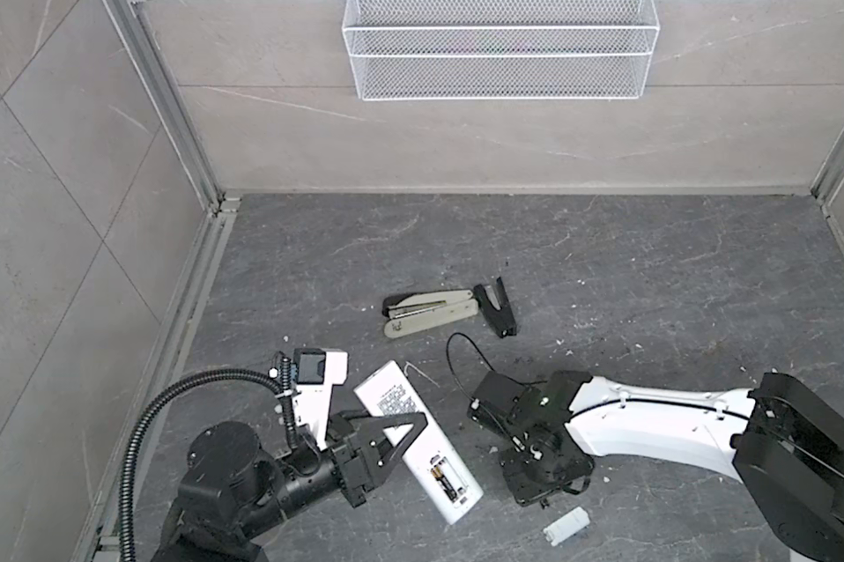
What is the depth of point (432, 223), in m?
1.192
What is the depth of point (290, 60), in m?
1.038
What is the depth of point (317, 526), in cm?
84.4
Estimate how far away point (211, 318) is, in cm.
105.8
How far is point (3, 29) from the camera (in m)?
0.740
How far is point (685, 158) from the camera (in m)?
1.211
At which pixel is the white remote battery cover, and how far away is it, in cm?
(569, 524), 84.6 cm
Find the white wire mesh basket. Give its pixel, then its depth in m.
(398, 49), 0.898 m
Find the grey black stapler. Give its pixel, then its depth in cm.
(408, 312), 103.0 cm
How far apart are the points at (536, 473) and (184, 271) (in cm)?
78.4
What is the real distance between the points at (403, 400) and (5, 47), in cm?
61.9
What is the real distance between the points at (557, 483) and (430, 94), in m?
0.572
